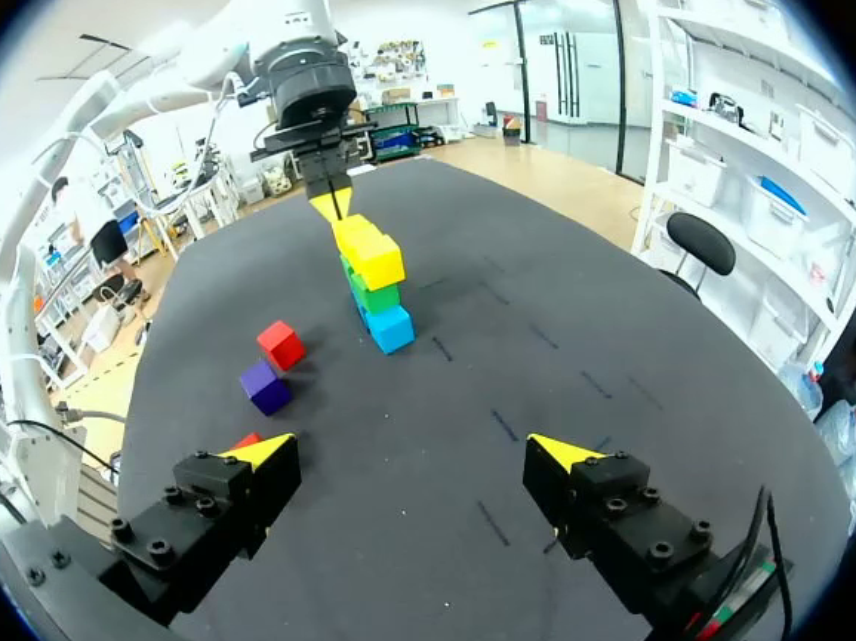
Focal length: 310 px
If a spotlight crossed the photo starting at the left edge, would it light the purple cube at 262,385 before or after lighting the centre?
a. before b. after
a
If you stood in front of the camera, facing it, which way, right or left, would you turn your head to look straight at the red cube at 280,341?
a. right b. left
a
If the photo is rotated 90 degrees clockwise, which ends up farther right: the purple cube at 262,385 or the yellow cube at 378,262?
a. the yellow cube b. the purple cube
a
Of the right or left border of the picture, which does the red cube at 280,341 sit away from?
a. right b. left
a
